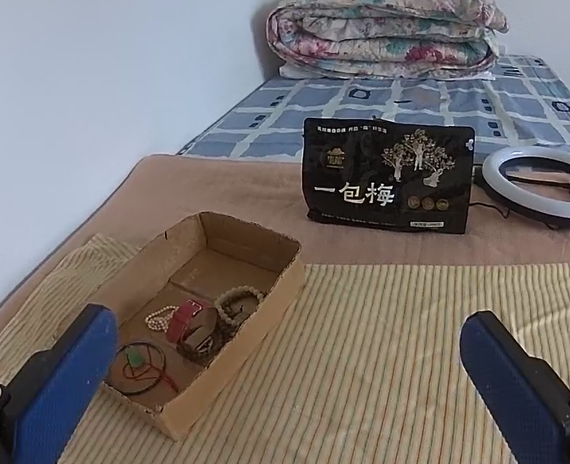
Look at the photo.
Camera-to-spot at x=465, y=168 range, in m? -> 0.500
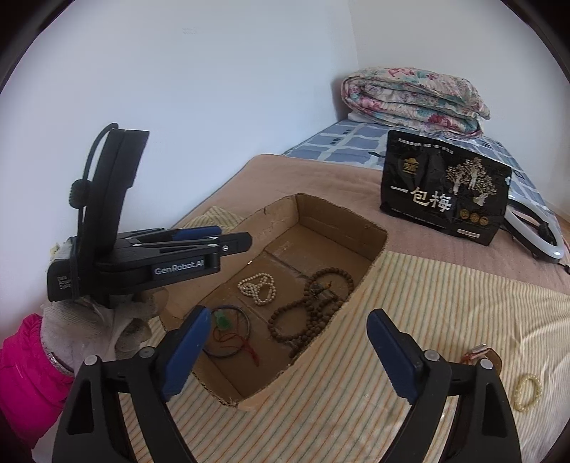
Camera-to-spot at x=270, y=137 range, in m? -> 0.642
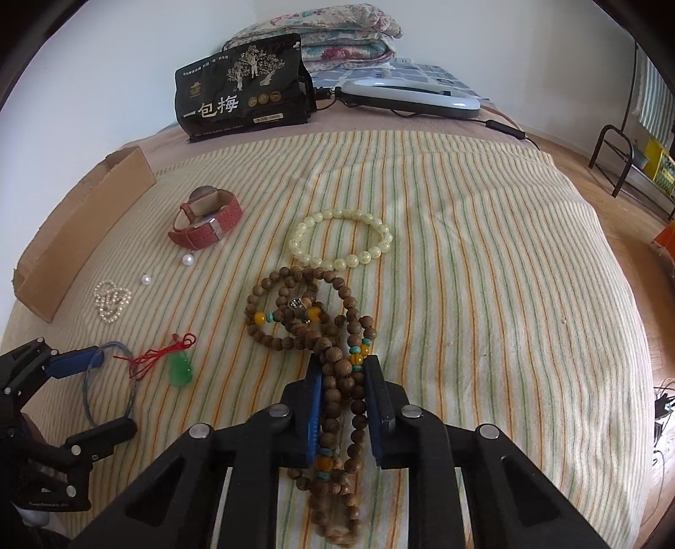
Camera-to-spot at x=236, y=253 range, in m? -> 0.169
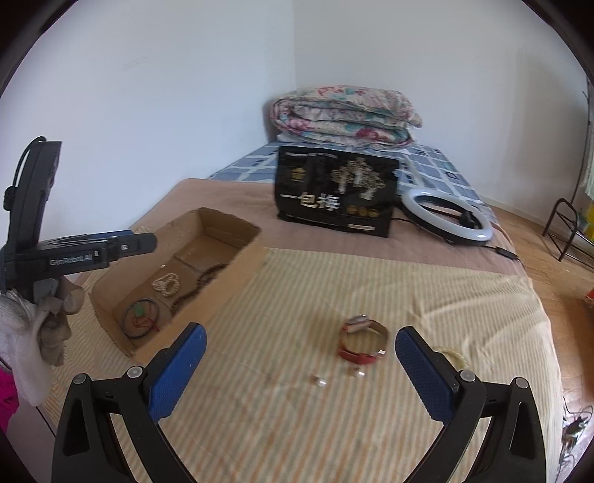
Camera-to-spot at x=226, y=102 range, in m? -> 0.728
